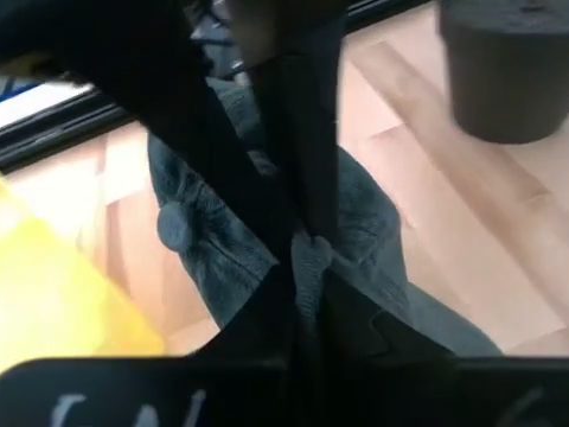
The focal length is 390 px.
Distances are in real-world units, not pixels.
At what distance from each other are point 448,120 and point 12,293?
400mm

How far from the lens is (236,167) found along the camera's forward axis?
8.8cm

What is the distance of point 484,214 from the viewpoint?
0.27m

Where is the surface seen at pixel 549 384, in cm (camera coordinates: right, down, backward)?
(2.5, 1.6, -3.6)

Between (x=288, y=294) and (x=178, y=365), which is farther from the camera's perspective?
(x=288, y=294)

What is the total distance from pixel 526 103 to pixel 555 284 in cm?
11.7

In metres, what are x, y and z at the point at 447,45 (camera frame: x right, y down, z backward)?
(0.106, -0.110, -0.255)

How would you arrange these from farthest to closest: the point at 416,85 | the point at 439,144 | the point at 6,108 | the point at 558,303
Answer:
the point at 6,108 > the point at 416,85 > the point at 439,144 > the point at 558,303

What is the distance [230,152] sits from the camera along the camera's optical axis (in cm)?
8.6

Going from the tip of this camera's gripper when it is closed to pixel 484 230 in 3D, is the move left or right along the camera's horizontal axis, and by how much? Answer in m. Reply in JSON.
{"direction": "right", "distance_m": 0.129}

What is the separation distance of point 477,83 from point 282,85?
225 millimetres

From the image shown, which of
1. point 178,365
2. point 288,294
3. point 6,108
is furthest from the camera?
point 6,108

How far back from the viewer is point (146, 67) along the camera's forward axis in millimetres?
68

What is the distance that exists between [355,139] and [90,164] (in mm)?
277

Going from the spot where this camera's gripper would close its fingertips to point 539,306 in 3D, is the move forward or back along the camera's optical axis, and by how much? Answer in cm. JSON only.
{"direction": "forward", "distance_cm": 11.7}

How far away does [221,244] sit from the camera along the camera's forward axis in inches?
4.60

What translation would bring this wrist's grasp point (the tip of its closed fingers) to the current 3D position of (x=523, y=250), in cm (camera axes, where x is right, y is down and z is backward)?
(14.6, 0.4, -13.9)

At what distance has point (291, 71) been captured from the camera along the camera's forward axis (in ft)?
0.26

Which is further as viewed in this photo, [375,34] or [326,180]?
[375,34]

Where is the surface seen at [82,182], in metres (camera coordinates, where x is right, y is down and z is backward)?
(-0.209, -0.033, -0.386)

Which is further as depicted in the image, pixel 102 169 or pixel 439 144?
pixel 102 169

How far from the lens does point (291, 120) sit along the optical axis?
3.36 inches

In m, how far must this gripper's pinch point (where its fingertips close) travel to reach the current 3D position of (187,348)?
0.17

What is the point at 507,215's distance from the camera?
0.27 meters

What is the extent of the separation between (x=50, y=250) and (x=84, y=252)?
39 mm

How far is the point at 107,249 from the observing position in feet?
1.06

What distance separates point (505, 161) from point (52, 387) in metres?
0.32
